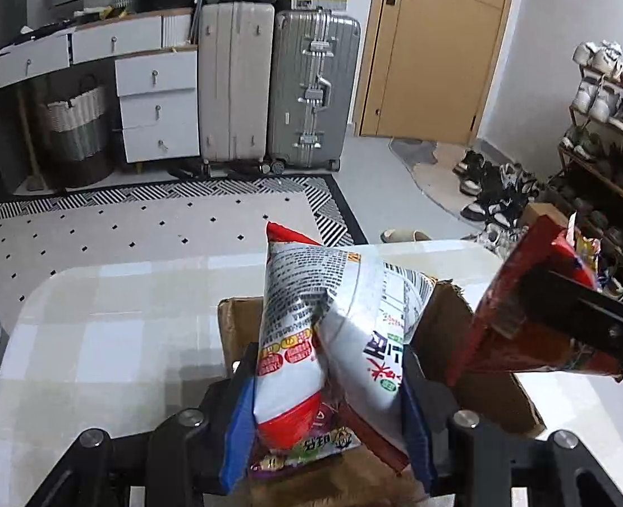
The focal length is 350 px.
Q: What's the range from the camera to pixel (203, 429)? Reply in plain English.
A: From where the picture was taken, pixel (203, 429) is about 2.7 in away.
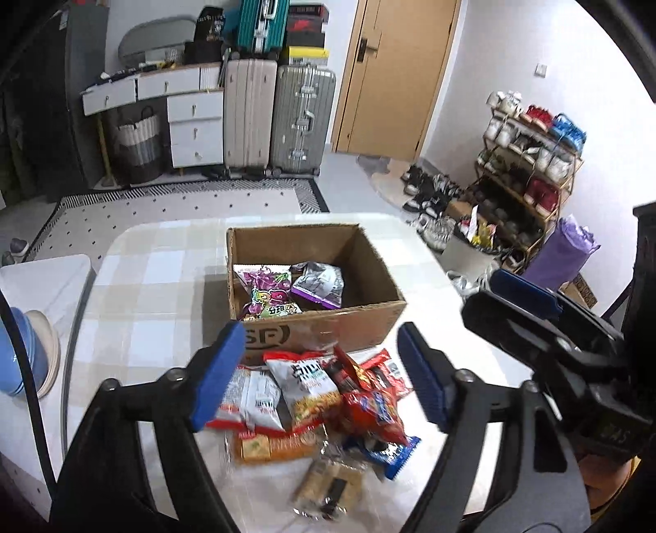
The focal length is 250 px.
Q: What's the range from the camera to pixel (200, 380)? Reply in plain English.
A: From where the picture was taken, pixel (200, 380) is about 2.9 in away.
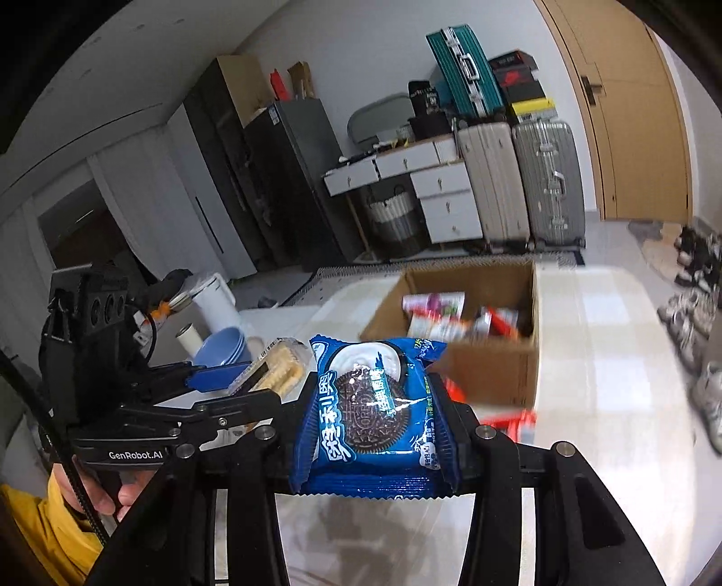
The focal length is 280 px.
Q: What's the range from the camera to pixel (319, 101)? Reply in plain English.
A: From where the picture was taken, pixel (319, 101) is about 69.1 in away.
